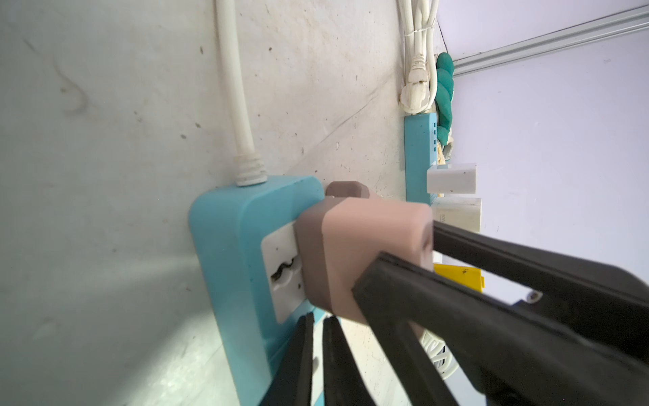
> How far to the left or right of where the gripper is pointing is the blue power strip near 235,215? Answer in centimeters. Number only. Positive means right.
-2.7
